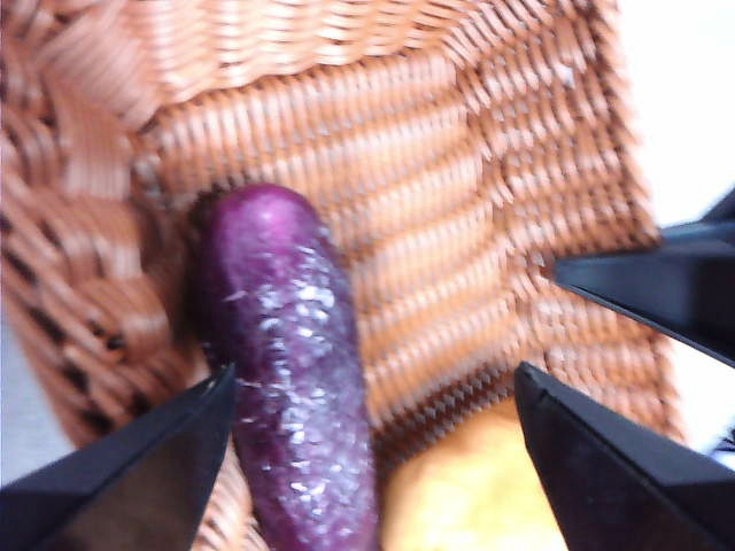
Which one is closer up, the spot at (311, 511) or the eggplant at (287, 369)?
The spot at (311, 511) is nearer.
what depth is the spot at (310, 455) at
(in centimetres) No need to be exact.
Close to 9 centimetres.
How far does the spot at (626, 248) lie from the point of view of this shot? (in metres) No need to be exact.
Roughly 0.20 metres.
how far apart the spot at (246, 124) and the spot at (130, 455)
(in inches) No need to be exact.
5 inches
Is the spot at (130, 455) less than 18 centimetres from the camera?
Yes
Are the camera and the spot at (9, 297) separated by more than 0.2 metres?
No
